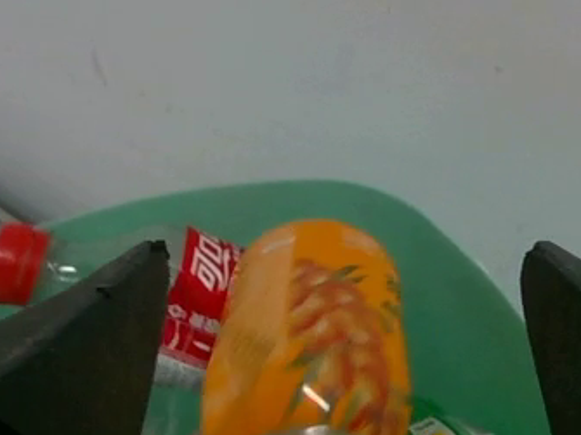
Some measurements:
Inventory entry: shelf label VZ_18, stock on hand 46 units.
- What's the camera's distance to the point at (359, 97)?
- 13.6 in
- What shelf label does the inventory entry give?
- The entry gives the shelf label as VZ_18.
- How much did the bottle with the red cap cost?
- The photo can't tell me what that bottle cost.
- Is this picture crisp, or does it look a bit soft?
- It looks soft and somewhat blurry.
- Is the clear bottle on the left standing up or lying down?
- Lying down
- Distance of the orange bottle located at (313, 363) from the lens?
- 7.3 in
